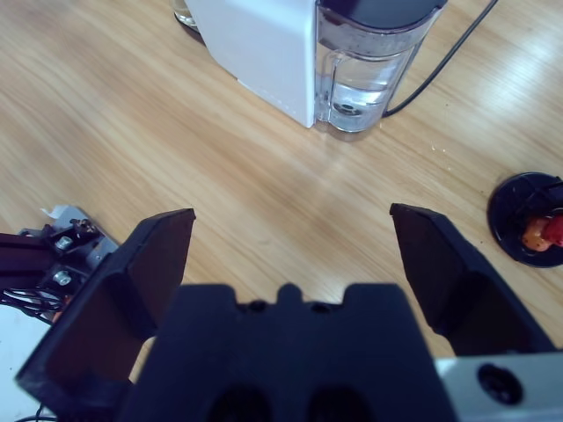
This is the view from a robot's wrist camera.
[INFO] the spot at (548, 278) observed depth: 11 inches.
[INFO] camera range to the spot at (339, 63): 8 inches.
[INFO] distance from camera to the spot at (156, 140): 14 inches.
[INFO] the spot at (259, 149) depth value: 14 inches.
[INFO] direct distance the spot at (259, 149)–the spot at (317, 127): 3 inches.
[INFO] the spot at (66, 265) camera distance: 12 inches.
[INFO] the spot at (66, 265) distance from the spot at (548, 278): 22 inches.
